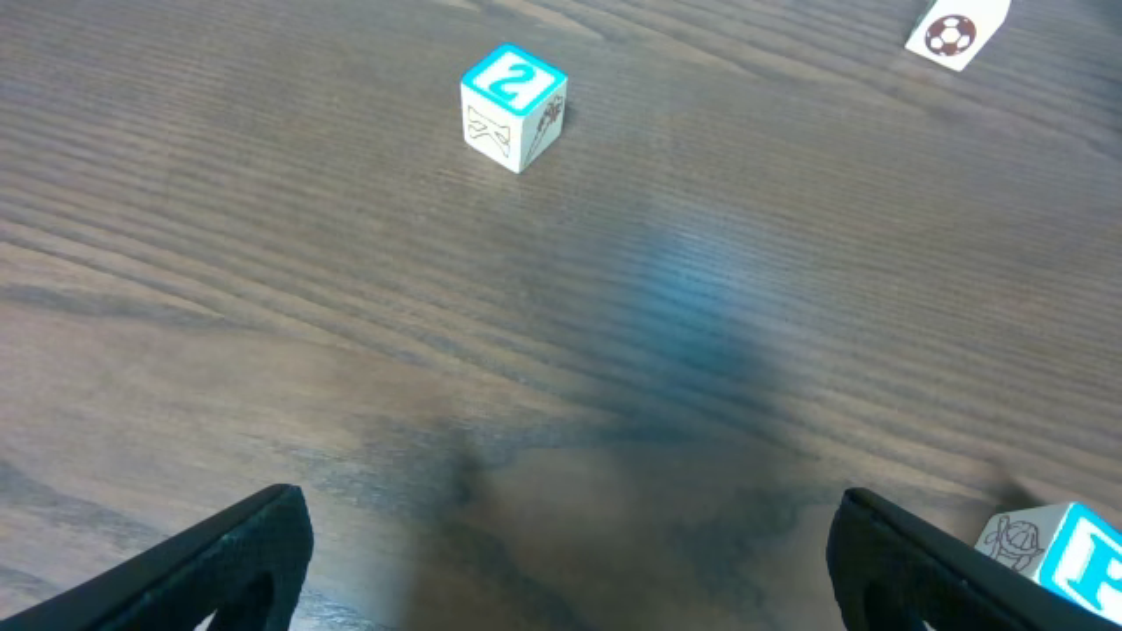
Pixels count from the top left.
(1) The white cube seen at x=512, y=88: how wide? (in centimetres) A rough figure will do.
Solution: roughly 4 centimetres
